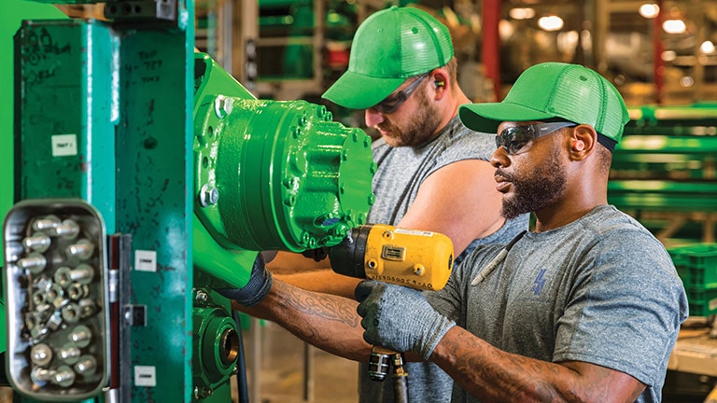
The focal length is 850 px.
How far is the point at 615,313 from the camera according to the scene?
1.83 metres

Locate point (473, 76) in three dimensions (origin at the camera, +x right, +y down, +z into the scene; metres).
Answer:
(1.01, -1.10, 7.43)

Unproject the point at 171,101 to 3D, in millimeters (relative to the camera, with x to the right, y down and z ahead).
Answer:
(-305, -163, 1377)

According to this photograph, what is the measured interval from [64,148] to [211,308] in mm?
768

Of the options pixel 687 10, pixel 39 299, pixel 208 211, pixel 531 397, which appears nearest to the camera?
pixel 39 299

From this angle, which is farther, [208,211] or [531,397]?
[531,397]

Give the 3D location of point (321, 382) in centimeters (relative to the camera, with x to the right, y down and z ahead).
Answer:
(-29, 141, 657)

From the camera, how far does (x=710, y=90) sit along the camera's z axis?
1097 centimetres

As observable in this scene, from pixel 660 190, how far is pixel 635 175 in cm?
31

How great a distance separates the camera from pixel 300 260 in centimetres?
271

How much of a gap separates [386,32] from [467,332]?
3.84ft

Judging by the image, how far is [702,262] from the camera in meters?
3.64

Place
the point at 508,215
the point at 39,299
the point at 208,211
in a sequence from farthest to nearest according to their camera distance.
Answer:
the point at 508,215, the point at 208,211, the point at 39,299

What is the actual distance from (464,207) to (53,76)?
146 cm

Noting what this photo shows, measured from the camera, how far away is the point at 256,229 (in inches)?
61.1

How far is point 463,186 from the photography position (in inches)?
99.7

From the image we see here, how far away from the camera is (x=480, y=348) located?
6.27 feet

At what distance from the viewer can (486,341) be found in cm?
209

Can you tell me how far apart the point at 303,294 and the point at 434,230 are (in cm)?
45

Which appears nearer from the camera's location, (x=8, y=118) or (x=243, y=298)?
(x=8, y=118)

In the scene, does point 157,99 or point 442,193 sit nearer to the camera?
point 157,99

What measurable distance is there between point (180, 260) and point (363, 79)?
1.49m

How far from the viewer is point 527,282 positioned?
2066mm
